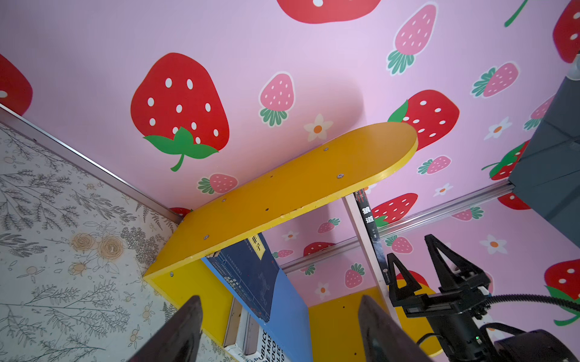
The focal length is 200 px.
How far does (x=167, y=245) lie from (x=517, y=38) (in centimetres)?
79.3

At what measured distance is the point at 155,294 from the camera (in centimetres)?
40.1

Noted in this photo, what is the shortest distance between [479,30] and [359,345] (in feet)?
2.36

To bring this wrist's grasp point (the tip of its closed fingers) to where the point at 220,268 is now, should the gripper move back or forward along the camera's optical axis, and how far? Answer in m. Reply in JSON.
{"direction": "forward", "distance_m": 0.268}

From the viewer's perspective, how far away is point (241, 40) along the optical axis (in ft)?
1.02

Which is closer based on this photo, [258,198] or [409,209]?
[258,198]

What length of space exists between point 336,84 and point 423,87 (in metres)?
0.19

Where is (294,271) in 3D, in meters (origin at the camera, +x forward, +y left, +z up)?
(0.904, -0.060, -0.340)

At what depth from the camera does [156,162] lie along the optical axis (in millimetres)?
435

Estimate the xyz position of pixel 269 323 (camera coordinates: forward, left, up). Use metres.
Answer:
(0.462, 0.027, -0.283)

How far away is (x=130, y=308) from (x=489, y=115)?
0.86 metres

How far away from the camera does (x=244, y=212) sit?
0.39 metres

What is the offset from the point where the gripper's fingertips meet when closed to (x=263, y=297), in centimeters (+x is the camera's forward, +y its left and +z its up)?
(33.6, 3.6, -16.1)

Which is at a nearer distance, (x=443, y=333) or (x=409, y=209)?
(x=443, y=333)

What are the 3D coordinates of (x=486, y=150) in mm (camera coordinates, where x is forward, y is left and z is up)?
(583, -590, 109)

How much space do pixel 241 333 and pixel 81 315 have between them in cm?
32.6

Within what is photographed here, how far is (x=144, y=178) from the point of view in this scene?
1.501 ft

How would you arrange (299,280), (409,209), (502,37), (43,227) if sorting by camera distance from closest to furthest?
1. (43,227)
2. (502,37)
3. (409,209)
4. (299,280)

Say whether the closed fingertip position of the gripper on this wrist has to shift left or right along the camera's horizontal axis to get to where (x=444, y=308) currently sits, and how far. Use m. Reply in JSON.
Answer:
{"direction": "right", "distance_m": 0.240}

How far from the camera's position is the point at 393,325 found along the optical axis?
0.07 metres

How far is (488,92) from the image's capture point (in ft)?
1.48

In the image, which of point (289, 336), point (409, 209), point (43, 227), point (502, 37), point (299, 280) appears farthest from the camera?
point (299, 280)

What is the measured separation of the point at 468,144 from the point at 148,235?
835 millimetres

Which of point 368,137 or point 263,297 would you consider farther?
point 263,297

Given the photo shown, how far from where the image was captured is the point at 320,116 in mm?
427

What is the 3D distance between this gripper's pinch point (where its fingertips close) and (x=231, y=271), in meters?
0.30

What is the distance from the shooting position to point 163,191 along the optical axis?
19.47 inches
